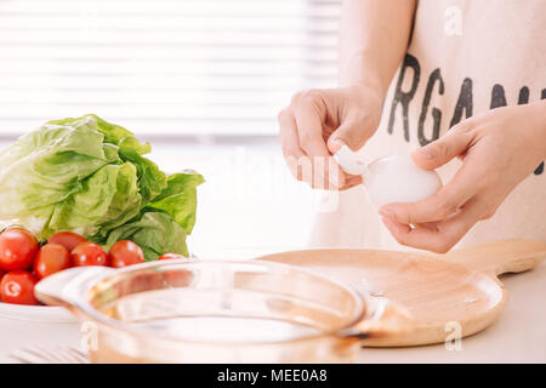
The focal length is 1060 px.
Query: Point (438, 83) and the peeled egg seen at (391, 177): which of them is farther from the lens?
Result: point (438, 83)
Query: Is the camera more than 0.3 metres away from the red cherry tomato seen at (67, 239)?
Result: yes
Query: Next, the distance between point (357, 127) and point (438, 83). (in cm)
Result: 20.9 centimetres
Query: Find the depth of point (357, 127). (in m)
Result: 0.891 metres
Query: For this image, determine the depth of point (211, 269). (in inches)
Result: 22.1 inches
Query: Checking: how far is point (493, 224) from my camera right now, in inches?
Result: 40.2 inches
